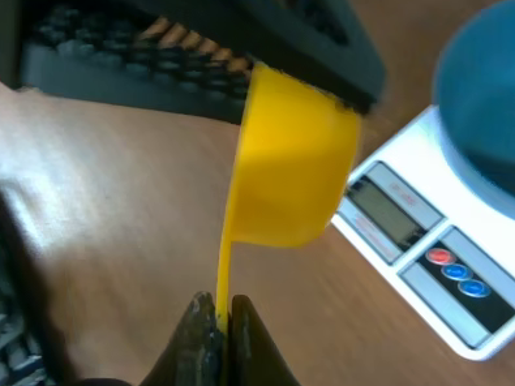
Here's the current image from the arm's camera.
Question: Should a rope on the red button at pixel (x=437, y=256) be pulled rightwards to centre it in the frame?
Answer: no

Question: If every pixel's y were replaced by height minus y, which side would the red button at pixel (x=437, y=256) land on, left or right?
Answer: right

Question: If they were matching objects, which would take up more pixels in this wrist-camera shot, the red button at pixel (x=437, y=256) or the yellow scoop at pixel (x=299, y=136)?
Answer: the yellow scoop

